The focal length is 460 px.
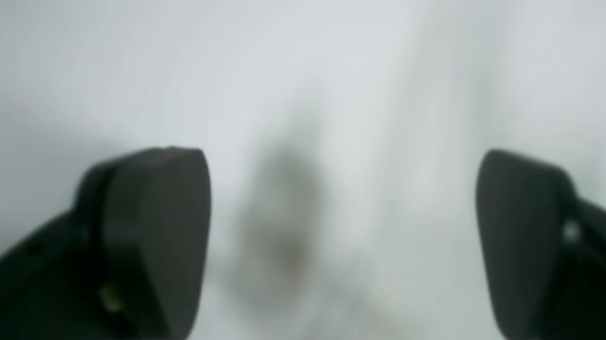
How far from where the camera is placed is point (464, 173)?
0.21 m

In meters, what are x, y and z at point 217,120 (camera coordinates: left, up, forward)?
(0.040, 0.023, 0.227)

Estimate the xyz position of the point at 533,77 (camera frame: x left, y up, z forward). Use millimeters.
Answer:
(-112, 45, 220)

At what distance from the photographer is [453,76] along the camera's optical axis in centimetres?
22.4

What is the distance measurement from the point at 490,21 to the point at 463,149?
7.1cm

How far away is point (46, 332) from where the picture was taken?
0.218 feet

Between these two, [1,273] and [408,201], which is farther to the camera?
[408,201]

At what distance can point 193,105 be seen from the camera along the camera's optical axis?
23.0 cm

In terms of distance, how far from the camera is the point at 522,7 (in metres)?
0.23

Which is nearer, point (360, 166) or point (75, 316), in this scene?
point (75, 316)

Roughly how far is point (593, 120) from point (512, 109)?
3.9cm

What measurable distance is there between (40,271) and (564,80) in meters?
0.23

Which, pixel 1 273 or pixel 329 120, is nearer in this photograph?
pixel 1 273

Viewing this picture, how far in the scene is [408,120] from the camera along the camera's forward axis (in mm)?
219

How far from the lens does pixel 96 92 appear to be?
9.21 inches

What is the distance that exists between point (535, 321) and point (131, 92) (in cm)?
20.9

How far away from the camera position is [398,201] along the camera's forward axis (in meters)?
0.21

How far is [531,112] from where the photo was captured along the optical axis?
21.5 centimetres

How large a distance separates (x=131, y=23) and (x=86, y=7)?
0.03m

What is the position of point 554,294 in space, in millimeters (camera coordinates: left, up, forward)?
(-41, -20, 71)

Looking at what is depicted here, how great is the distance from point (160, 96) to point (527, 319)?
198 millimetres
